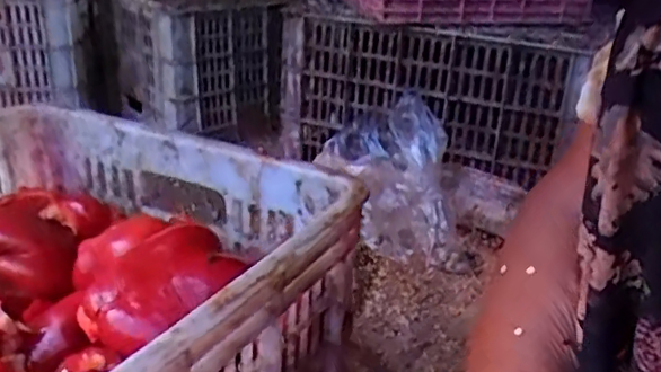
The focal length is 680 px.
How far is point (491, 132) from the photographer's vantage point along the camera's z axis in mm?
973

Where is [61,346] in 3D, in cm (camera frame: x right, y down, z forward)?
(-18.2, 10.9, 46.0)

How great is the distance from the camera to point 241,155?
20.43 inches

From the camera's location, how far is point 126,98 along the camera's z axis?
1404 millimetres

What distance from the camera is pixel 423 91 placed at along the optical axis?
990 millimetres

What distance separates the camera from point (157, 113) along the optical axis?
50.65 inches

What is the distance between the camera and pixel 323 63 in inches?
42.24

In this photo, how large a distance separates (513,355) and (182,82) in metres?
1.039

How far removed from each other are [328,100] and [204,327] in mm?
780

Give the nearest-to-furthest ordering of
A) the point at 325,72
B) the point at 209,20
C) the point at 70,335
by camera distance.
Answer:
the point at 70,335
the point at 325,72
the point at 209,20

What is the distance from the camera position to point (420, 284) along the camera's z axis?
0.893 meters

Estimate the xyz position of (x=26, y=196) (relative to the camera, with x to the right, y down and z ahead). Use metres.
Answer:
(-0.259, 0.009, 0.579)

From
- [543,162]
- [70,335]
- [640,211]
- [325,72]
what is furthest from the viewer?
[325,72]

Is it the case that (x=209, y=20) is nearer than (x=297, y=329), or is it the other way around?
(x=297, y=329)

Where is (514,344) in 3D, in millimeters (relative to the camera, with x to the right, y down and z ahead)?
(84, 72, 309)

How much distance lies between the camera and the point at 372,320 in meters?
0.823

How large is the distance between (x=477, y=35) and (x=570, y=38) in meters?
0.123

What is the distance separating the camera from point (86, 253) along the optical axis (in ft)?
1.649

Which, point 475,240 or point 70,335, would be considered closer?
point 70,335

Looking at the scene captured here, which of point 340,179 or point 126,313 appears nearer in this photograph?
point 126,313

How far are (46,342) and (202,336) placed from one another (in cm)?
18.9

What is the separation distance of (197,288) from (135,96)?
1.073 meters

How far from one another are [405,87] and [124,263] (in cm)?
63.6
